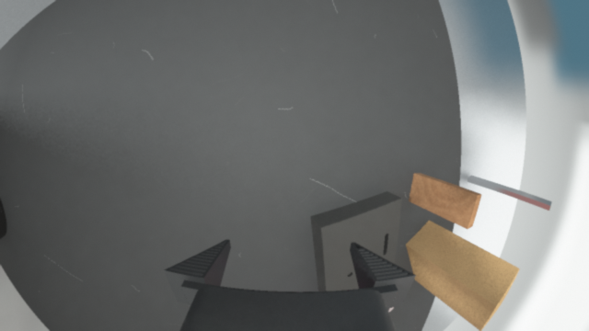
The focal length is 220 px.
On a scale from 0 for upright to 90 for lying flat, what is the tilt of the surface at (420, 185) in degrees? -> 0
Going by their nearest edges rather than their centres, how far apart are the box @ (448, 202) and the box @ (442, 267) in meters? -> 0.063
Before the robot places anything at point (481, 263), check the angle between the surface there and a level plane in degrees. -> 90
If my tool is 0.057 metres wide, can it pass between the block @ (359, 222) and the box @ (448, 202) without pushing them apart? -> no
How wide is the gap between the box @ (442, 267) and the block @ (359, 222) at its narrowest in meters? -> 0.045
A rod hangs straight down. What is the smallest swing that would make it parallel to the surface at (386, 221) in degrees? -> 90
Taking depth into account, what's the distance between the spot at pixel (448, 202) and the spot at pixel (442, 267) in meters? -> 0.093
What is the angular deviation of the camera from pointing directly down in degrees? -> 22
